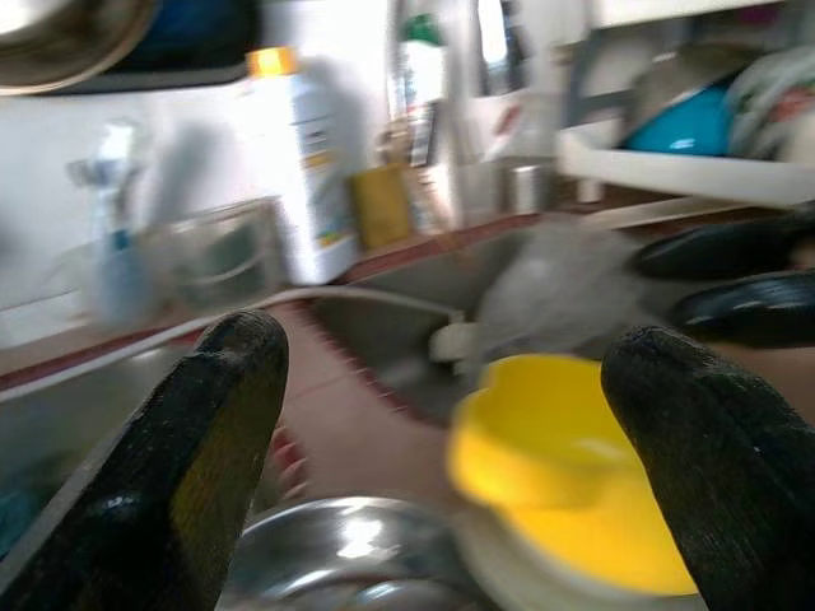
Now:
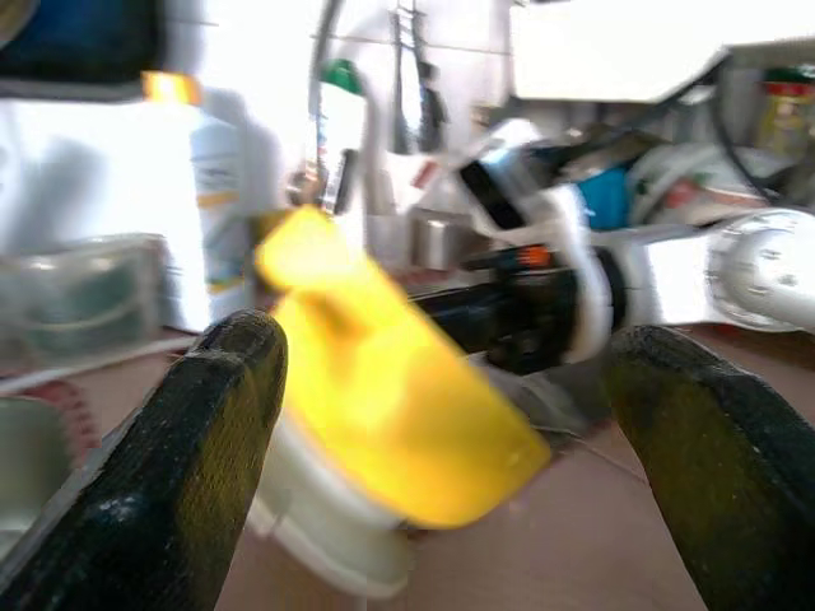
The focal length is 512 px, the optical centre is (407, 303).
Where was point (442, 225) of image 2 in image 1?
[529, 170]
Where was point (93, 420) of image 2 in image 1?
hidden
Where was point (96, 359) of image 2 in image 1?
[231, 309]
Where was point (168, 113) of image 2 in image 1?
[270, 85]
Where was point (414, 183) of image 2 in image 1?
[499, 131]
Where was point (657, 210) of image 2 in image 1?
[763, 127]
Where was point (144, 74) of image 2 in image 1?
[248, 53]
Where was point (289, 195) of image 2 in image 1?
[382, 154]
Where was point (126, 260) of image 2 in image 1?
[247, 222]
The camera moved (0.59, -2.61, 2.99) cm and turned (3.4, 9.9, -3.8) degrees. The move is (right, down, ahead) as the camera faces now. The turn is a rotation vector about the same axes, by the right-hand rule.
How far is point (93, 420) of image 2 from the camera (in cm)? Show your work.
In image 1: hidden, so can't triangulate
Depth ≈ 36.0 cm
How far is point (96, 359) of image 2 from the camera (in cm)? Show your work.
In image 1: (231, 309)
Lens distortion: small
Without the rotation = (231, 309) rotated by (-3.4, -9.9, 3.8) degrees = (123, 325)
Parallax in y = 325 − 359 = -34 px
Pixels from centre = 325 − 303 = 22 px
Depth = (focal length × move down − pixels from centre × move ahead) ÷ parallax = (512 × (-2.61) − 22 × 2.99) ÷ (-34) = (-1336.32 − 65.78) ÷ (-34) = -1402.1 ÷ (-34) = 41.2 cm
